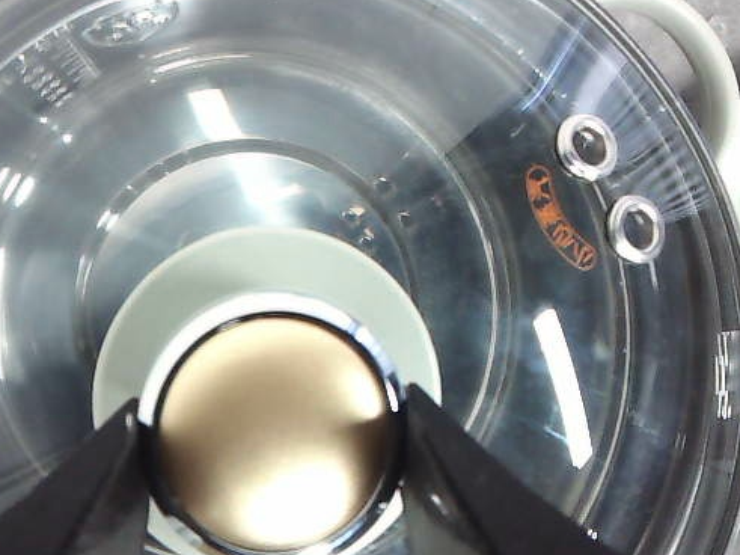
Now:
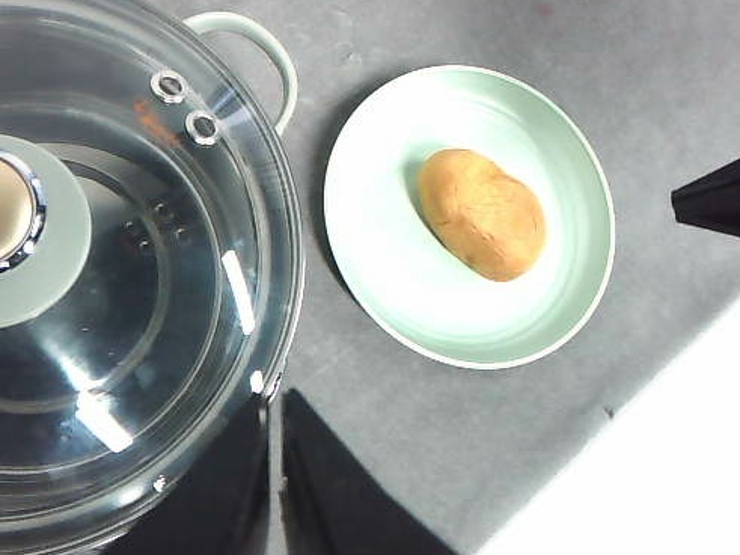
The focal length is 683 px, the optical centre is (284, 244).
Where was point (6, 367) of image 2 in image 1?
hidden
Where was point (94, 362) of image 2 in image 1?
hidden
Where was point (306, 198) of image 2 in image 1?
hidden
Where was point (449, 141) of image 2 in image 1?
out of view
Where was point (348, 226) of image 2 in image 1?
hidden
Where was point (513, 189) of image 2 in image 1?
out of view
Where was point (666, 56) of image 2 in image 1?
out of view
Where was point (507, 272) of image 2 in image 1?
out of view
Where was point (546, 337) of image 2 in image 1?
out of view
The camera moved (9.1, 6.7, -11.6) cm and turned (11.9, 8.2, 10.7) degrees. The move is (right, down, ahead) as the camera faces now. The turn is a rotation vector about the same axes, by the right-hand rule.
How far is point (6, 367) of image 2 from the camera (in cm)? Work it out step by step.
In image 1: hidden, so can't triangulate
Estimated depth ≈ 37.1 cm
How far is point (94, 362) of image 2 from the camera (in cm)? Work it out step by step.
In image 1: hidden, so can't triangulate
Estimated depth ≈ 38.0 cm
